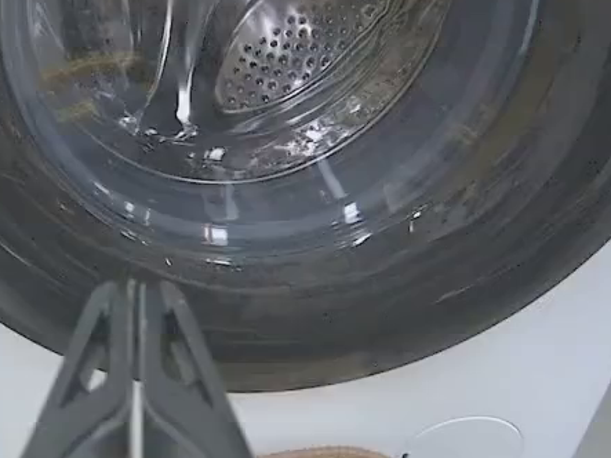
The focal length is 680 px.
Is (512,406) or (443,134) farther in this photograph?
(512,406)

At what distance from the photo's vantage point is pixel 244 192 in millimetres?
484

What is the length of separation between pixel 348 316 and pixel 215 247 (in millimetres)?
103

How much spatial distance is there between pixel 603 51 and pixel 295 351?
25.7 cm

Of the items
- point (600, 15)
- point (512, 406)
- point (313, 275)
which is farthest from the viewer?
point (512, 406)

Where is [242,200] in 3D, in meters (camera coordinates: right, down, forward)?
(-0.047, -0.020, 0.485)

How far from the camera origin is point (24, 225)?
40.7 centimetres

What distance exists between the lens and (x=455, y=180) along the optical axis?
459mm

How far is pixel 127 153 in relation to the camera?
449 mm

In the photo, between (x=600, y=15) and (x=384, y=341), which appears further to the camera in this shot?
(x=384, y=341)

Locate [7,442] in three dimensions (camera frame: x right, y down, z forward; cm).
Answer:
(-25.5, 18.6, 53.4)

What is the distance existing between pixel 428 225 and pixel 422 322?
0.226 ft

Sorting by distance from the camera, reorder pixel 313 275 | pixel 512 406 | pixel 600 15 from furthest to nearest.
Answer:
pixel 512 406
pixel 313 275
pixel 600 15

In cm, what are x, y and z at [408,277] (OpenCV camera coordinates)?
(6.5, 3.3, 47.1)

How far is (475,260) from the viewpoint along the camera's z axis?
1.537ft

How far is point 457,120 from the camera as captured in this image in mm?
471

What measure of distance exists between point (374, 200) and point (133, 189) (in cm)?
16.8

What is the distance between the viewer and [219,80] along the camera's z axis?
0.45 metres

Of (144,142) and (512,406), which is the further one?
(512,406)

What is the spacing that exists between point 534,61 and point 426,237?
121 mm

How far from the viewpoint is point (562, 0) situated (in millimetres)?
410

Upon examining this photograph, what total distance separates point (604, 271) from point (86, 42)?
40.3 centimetres

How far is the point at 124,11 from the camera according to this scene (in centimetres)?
40.3
